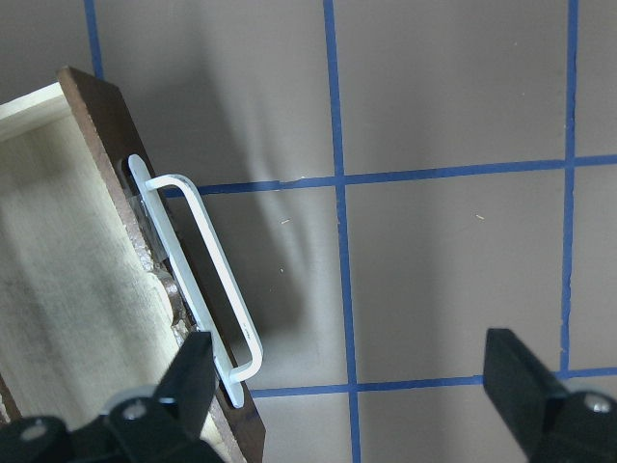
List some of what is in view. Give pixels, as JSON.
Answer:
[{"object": "handle", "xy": [208, 280]}]

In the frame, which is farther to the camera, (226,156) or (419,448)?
(419,448)

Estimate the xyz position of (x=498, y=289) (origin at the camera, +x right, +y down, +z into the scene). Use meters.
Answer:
(0.198, 0.065, 0.488)

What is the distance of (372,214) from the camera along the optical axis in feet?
1.560

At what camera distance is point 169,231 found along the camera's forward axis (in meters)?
0.324

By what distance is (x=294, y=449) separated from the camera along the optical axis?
20.67 inches

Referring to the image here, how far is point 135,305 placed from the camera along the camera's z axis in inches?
15.27

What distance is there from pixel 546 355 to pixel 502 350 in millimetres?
436

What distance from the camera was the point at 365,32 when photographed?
1.455ft

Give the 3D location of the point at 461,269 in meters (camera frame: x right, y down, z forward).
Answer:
(0.156, 0.043, 0.485)

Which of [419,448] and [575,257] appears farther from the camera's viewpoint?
[419,448]

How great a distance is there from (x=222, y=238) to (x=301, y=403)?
0.687 feet

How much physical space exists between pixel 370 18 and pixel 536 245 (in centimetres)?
29.0

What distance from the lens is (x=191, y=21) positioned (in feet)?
1.457

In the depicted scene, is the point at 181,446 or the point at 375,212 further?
the point at 375,212

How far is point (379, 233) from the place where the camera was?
1.572 feet

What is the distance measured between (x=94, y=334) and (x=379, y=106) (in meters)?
0.342

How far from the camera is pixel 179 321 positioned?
12.17 inches
